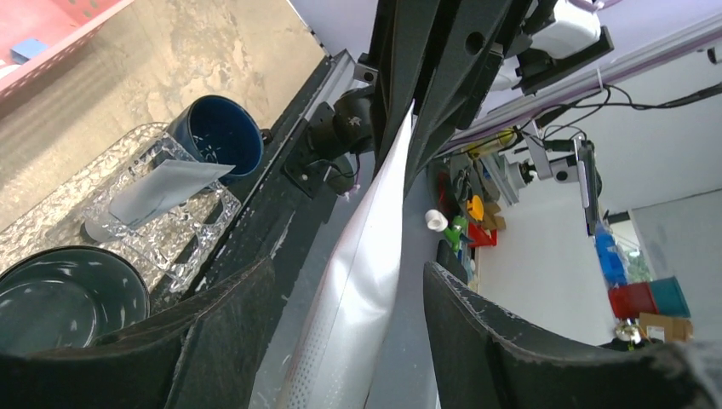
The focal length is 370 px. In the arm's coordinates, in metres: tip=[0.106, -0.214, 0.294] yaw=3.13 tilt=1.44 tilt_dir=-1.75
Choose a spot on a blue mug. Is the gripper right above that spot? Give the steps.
Blue mug: at (214, 128)
Going straight down, the gripper lands at: (347, 266)
Offset right in the image ≈ 0.032 m (measured in the arm's xy plane; from this camera angle, the point appears left of the landing spot)
Offset up in the image ≈ 0.231 m
Image right, in the arm's axes = (cos(yaw), sin(yaw)) = (cos(3.13), sin(3.13)) = (-1.000, 0.012)
Image up, in the arm's axes = (-sin(yaw), cos(yaw)) = (-0.012, -1.000)
Move = offset right × image right + offset up × image up = 0.032 × (-1.000, 0.012) + 0.231 × (-0.012, -1.000) = (-0.035, -0.231) m
Goal = tip + move = (0.106, -0.214) + (-0.035, -0.231) = (0.071, -0.445) m
Length of the move = √((-0.035)² + (-0.231)²) = 0.234 m
Lined up (within 0.02 m)? 0.234 ≥ 0.02, so no
